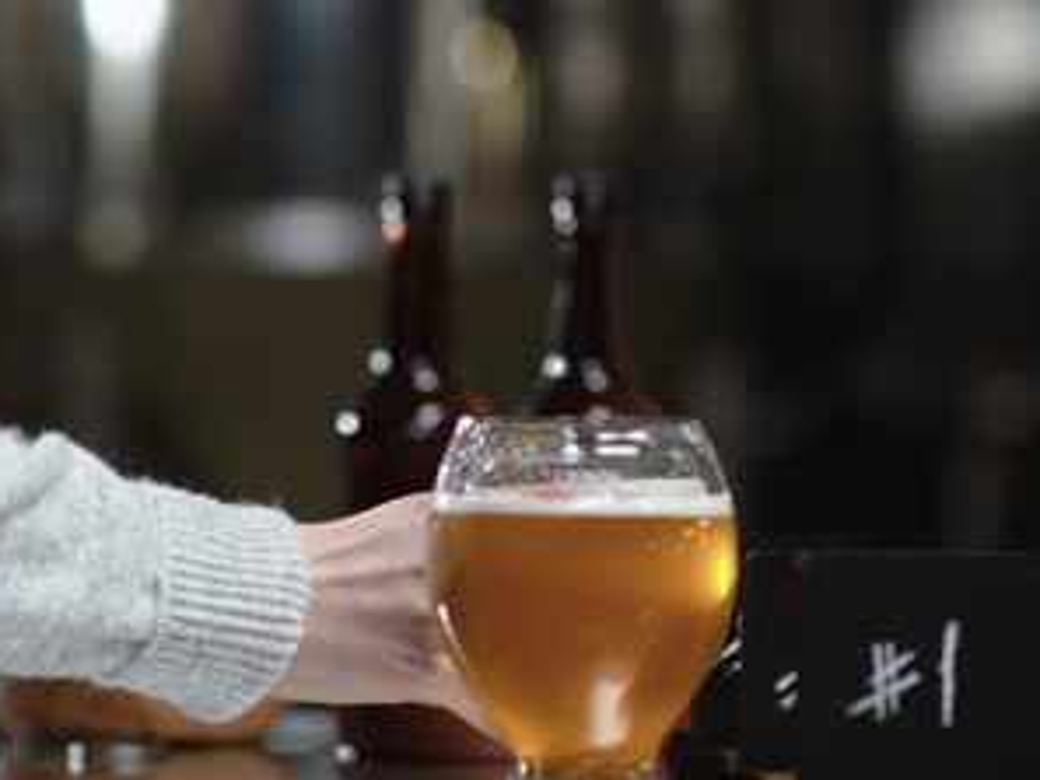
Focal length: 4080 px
**Tell me the distance from the viewpoint to the beer glass at pixel column 583, row 620.
a. 2.06m
b. 1.24m**
b.

**Please work out how wide the brown beer bottle at pixel column 407, row 428 is.
a. 0.09m
b. 0.06m
c. 0.13m
d. 0.04m**
b.

**Length of the brown beer bottle at pixel column 407, row 428?
a. 0.23m
b. 0.43m
c. 0.80m**
a.

**Could you tell me how far apart the beer glass at pixel column 583, row 620 and the brown beer bottle at pixel column 407, row 428 really are?
a. 0.19m
b. 0.09m
c. 0.04m
d. 0.40m**
d.

